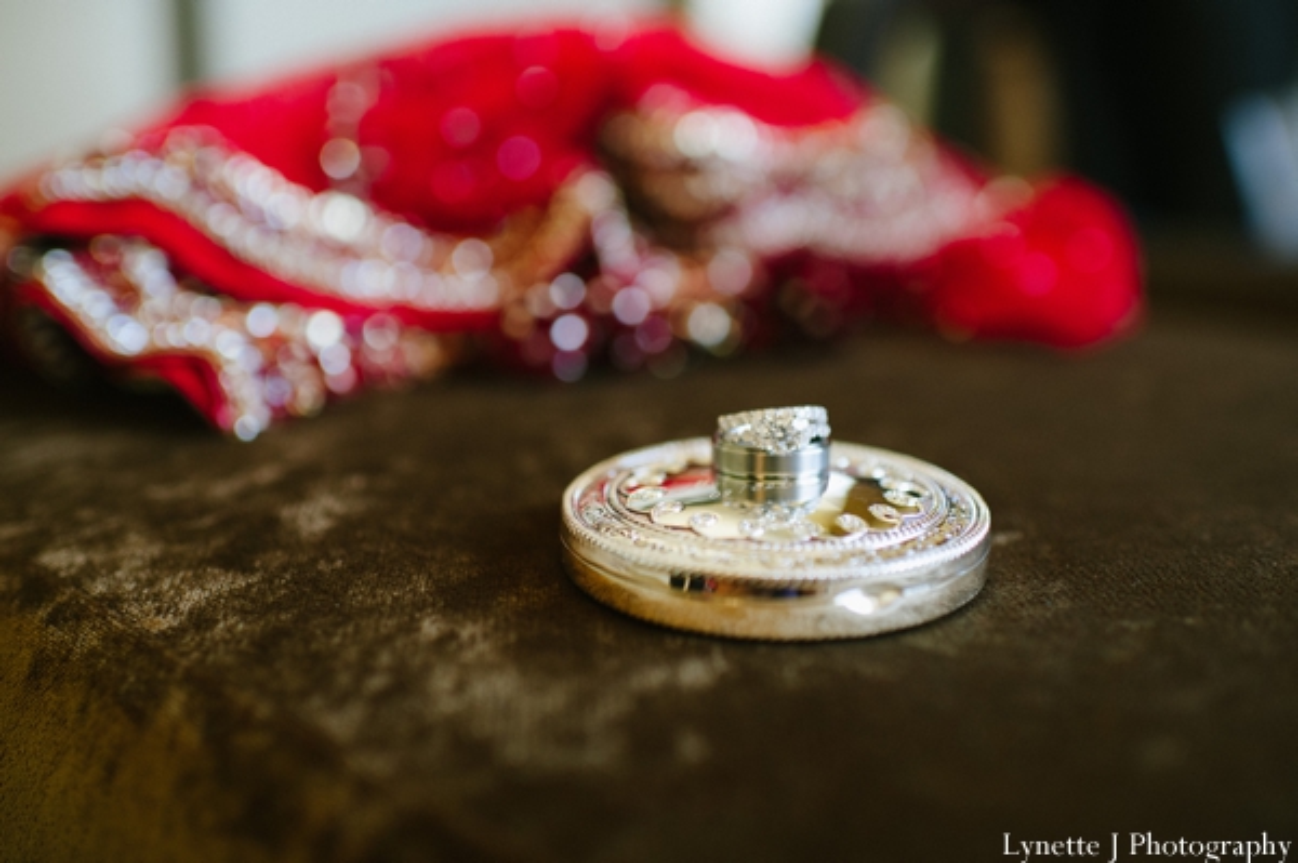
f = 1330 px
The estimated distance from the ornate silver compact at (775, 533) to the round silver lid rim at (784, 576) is 1.7 centimetres.
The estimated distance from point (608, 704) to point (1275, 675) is 10.6 centimetres.
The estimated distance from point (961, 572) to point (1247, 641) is 4.8 centimetres.
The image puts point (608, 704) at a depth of 20.6 centimetres.
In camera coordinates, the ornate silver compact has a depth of 23.6 centimetres.
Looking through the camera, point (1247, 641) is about 22.3 centimetres away.
